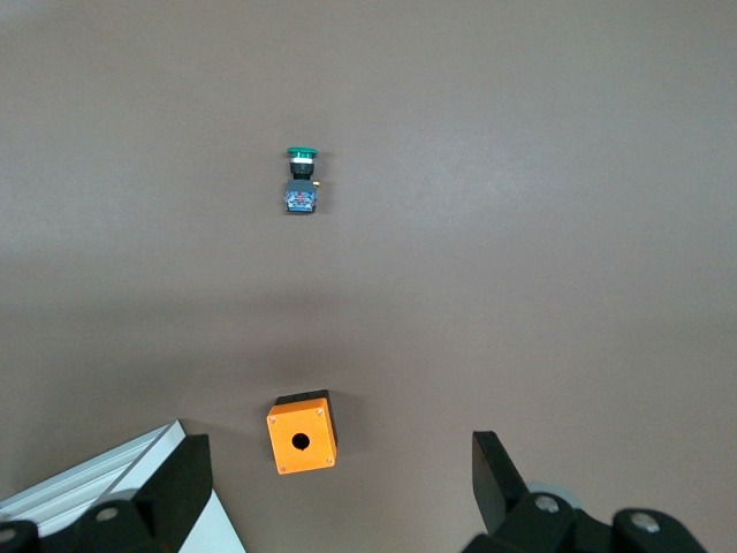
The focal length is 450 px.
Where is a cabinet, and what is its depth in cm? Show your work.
Position in the image: (303, 432)
Edge pixels: (296, 398), (307, 470)
Apparent span = √((307 − 296)² + (470 − 398)²) = 73 px
Real span ≈ 8.8 cm
Distance from the camera = focal length × real span / apparent span = 450 × 8.8 / 73 = 54.2 cm
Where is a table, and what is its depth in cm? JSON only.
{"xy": [342, 484], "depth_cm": 62.3}
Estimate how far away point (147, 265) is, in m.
0.587
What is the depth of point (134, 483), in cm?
47.0
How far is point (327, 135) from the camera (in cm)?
56.7
